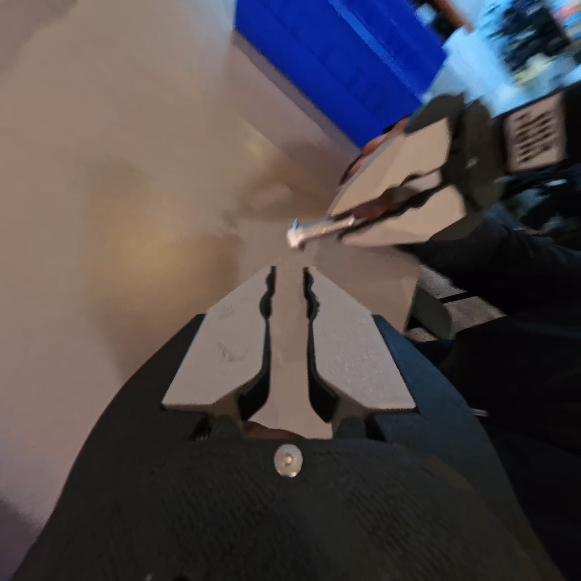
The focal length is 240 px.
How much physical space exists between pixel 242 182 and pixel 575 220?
253.6 centimetres

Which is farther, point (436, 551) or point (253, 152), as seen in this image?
point (253, 152)

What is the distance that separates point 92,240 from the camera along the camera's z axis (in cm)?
19.3

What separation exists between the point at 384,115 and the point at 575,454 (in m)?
0.431

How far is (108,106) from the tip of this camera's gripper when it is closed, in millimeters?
245

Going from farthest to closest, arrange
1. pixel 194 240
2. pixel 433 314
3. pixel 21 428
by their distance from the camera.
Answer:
pixel 433 314, pixel 194 240, pixel 21 428

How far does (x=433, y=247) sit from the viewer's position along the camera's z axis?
0.347 metres

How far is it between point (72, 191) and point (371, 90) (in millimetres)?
356

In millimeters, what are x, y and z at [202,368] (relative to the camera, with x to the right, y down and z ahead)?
(-26, 23, 73)

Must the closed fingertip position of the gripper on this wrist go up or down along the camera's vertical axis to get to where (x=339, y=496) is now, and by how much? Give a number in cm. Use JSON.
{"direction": "down", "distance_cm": 5.2}

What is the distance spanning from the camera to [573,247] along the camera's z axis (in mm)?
1564

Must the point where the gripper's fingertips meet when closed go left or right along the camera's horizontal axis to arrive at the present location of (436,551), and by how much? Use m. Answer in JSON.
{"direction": "right", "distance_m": 0.024}

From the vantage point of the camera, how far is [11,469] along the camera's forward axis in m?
0.143

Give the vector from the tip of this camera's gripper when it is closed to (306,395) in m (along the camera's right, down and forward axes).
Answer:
(0.016, 0.115, 0.080)

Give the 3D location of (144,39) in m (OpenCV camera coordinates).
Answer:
(-0.161, -0.277, 0.269)

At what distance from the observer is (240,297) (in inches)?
4.10

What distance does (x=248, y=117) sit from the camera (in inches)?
11.91

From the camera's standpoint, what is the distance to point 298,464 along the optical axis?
0.050 m

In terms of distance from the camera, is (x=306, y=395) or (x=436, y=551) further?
(x=306, y=395)

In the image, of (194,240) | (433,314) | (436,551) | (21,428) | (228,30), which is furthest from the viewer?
(433,314)

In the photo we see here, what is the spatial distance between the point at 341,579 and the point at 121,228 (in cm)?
24.4

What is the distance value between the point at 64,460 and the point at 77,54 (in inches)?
13.52

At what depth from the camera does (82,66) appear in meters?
0.229

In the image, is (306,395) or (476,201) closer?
(476,201)

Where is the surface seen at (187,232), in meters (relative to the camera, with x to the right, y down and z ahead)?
(-0.097, -0.054, 0.228)

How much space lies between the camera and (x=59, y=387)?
16.1 cm

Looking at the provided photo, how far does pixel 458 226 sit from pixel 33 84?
0.360 m
